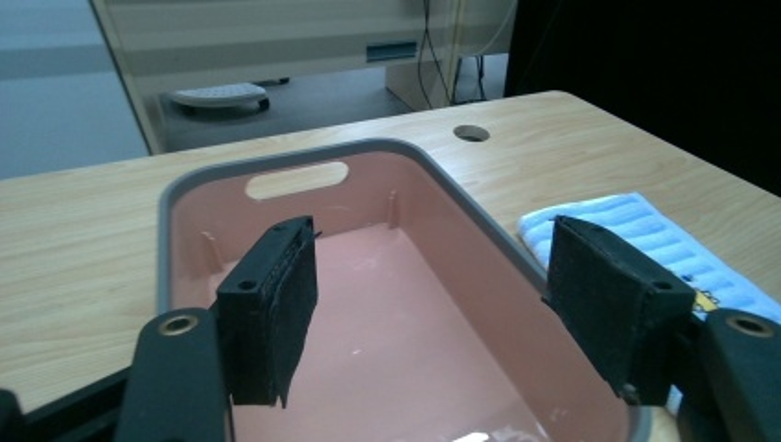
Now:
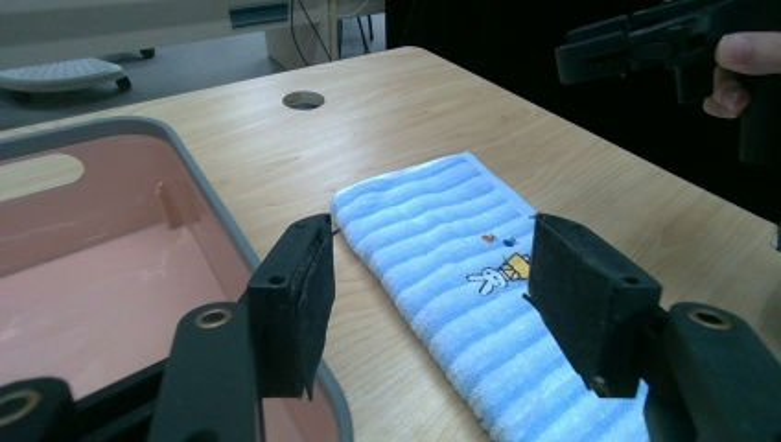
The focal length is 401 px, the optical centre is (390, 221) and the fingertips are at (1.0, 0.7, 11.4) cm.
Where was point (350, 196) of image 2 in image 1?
[538, 219]
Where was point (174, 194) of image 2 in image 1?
[402, 201]
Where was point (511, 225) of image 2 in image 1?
[687, 263]
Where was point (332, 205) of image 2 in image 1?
[520, 225]
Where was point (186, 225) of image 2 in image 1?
[402, 227]
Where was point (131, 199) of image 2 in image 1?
[369, 202]
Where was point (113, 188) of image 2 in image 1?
[360, 191]
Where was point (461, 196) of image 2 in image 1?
[633, 231]
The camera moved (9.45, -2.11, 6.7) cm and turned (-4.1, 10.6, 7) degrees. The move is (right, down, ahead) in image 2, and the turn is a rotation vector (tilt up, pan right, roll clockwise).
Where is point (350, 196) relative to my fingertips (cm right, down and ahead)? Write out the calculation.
In image 1: (538, 219)
Lens distortion: small
Without the rotation = (538, 219) rotated by (4.1, -10.6, -7) degrees = (456, 178)
Parallax in x = 456 - 350 = 106 px
Pixels from centre = 456 - 390 = 66 px
Depth = (focal length * move right - pixels from centre * move ahead) / parallax = (401 * 9.45 - 66 * 6.7) / 106 = (3789.45 - 442.2) / 106 = 3347.25 / 106 = 31.6 cm
Right of the camera = (x - centre x) * depth / focal length = (350 - 390) * 31.6 / 401 = -3.2 cm
Down from the camera = (y - centre y) * depth / focal length = (196 - 221) * 31.6 / 401 = -2.0 cm
From the fingertips = (right, down, depth) - fingertips = (-3.2, -2.0, 31.6) - (1.0, 0.7, 11.4) = (-4.2, -2.7, 20.2) cm
Would closing now pinch that exact spot? no
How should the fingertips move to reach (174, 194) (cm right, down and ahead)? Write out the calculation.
In image 1: (402, 201)
Lens distortion: small
Without the rotation = (402, 201) rotated by (4.1, -10.6, -7) degrees = (323, 175)
Parallax in x = 323 - 174 = 149 px
Pixels from centre = 323 - 390 = -67 px
Depth = (focal length * move right - pixels from centre * move ahead) / parallax = (401 * 9.45 - (-67) * 6.7) / 149 = (3789.45 - (-448.9)) / 149 = 4238.35 / 149 = 28.4 cm
Right of the camera = (x - centre x) * depth / focal length = (174 - 390) * 28.4 / 401 = -15.3 cm
Down from the camera = (y - centre y) * depth / focal length = (194 - 221) * 28.4 / 401 = -1.9 cm
From the fingertips = (right, down, depth) - fingertips = (-15.3, -1.9, 28.4) - (1.0, 0.7, 11.4) = (-16.3, -2.6, 17.0) cm
Would closing now pinch that exact spot? no
